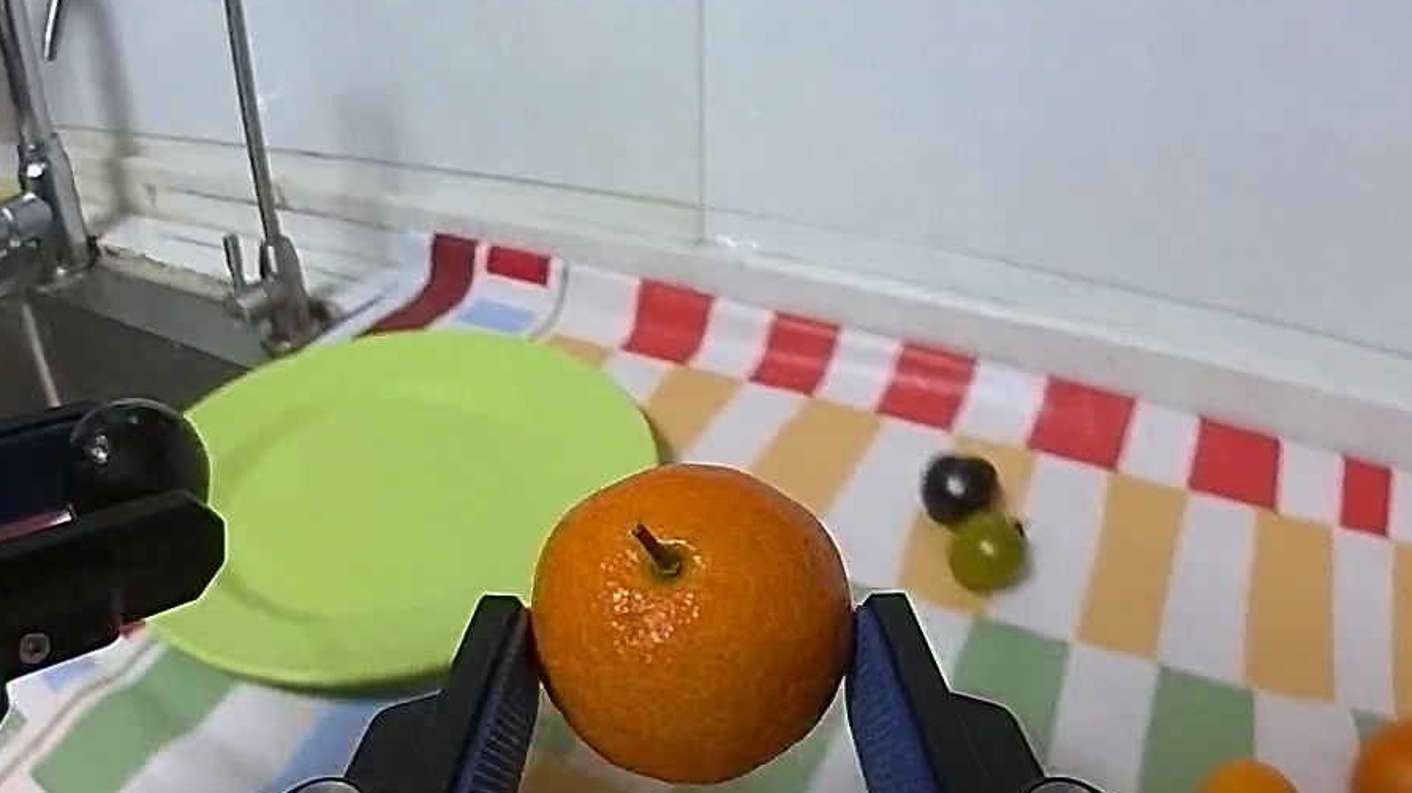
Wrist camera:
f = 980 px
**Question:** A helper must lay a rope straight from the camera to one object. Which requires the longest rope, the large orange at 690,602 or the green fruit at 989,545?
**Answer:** The green fruit.

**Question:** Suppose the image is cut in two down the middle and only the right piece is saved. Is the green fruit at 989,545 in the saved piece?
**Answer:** Yes.

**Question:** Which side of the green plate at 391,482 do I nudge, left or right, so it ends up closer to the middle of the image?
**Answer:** Left.

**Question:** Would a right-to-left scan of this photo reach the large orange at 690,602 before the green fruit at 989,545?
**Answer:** No.

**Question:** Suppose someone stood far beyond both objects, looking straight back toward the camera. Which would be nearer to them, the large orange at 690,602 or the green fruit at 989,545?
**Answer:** The green fruit.

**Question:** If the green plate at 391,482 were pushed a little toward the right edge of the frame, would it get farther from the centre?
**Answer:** No.

